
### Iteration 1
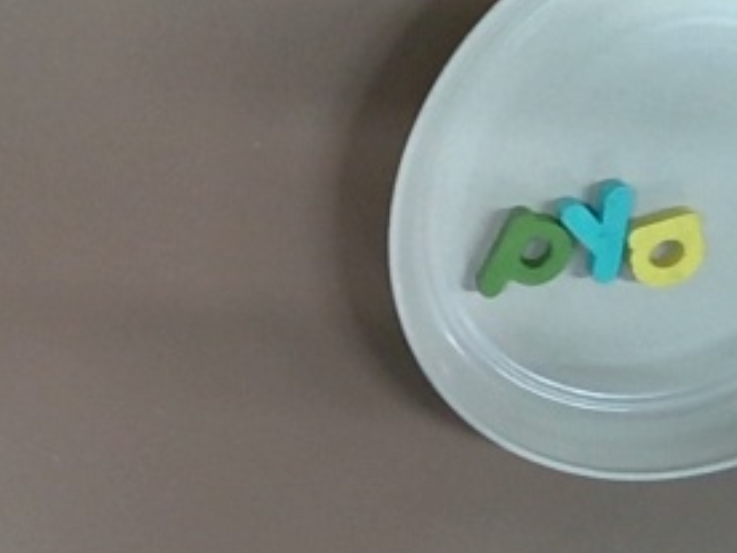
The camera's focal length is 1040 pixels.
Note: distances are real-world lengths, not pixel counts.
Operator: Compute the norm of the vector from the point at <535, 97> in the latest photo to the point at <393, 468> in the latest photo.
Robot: 150 millimetres
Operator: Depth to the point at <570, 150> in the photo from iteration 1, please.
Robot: 357 millimetres

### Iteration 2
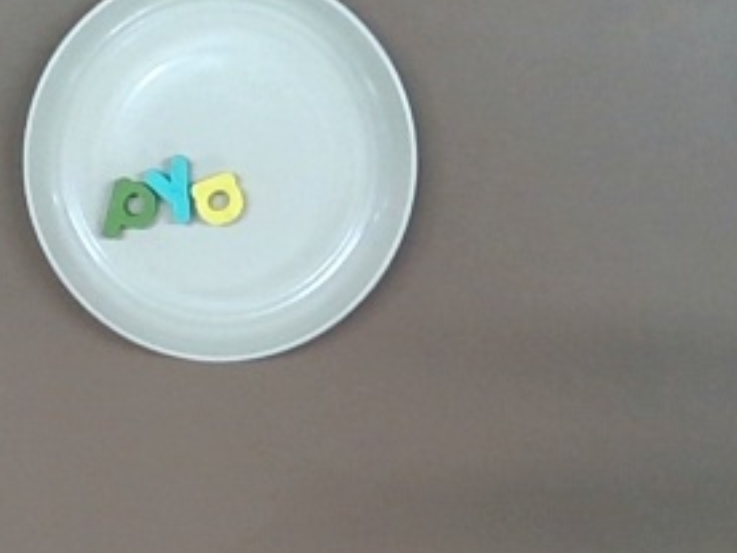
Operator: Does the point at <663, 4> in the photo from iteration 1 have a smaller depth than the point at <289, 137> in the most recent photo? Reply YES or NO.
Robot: YES
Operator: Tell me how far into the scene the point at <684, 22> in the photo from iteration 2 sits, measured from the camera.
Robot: 565 millimetres
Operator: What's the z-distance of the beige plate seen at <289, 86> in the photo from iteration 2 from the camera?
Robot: 537 millimetres
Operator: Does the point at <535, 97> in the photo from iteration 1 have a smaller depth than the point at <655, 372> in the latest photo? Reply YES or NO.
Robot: YES
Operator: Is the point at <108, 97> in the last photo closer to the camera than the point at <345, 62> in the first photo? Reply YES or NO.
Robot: NO
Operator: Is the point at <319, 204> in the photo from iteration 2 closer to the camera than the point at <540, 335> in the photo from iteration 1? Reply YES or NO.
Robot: NO
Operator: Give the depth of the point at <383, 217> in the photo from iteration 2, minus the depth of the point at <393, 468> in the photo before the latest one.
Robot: 139 millimetres
